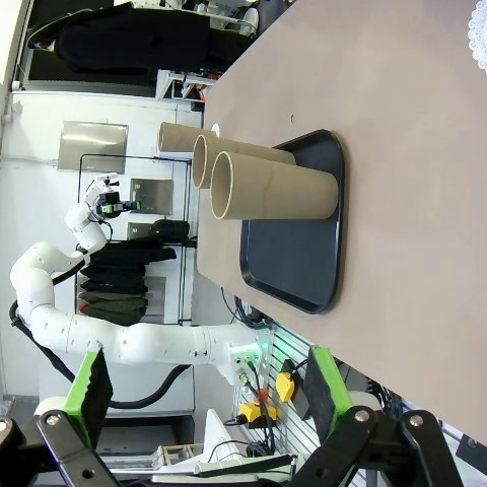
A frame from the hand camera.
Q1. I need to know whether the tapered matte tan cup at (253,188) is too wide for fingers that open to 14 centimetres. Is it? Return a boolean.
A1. false

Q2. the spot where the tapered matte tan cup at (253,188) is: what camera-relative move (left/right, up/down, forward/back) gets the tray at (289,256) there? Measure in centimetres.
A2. left 9 centimetres / up 8 centimetres / back 18 centimetres

